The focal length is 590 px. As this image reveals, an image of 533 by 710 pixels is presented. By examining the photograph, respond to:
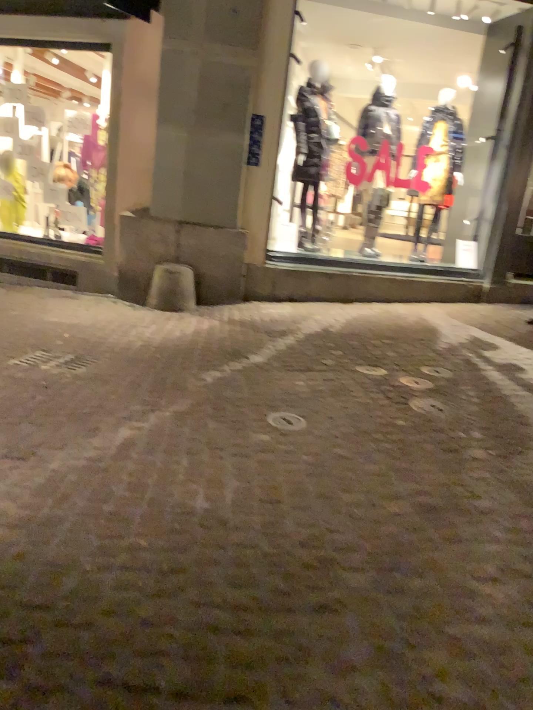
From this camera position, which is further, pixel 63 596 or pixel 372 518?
pixel 372 518

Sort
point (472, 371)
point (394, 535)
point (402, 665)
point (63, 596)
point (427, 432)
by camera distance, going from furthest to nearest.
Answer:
point (472, 371)
point (427, 432)
point (394, 535)
point (63, 596)
point (402, 665)

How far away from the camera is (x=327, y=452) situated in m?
2.73

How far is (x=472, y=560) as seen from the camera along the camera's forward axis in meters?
1.96

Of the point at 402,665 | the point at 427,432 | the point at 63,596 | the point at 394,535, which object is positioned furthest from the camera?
the point at 427,432

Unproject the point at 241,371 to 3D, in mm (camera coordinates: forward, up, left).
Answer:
(3840, -159, 156)

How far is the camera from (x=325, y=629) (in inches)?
62.4

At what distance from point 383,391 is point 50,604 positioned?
8.02 ft

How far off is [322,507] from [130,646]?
0.95m

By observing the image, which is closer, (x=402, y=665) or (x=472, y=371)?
(x=402, y=665)

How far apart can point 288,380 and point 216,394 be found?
0.54 metres

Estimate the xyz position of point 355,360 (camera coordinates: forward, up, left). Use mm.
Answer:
(4219, -96, -643)

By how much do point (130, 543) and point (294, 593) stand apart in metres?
0.56

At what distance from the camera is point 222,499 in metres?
2.25

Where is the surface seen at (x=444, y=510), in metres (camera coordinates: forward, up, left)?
(2.27, -0.63, -0.69)

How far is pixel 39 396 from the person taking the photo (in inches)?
125

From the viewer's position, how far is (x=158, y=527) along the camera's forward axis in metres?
2.02

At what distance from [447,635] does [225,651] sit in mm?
609

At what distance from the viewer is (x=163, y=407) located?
3156 mm

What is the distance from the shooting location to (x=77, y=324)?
187 inches

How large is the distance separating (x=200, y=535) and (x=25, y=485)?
746 millimetres

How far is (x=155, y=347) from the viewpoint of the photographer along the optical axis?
429 cm
